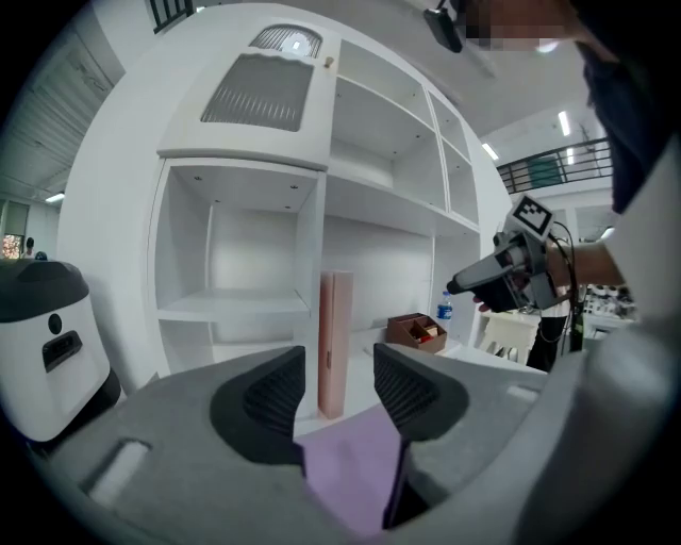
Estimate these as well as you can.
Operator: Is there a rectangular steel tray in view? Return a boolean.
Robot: False
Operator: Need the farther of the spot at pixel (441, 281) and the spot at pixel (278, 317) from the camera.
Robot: The spot at pixel (441, 281).
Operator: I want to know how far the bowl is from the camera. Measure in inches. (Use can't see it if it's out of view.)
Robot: can't see it
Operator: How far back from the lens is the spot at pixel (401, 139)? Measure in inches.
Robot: 19.1 inches.
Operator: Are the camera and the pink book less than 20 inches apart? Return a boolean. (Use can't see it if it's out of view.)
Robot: True
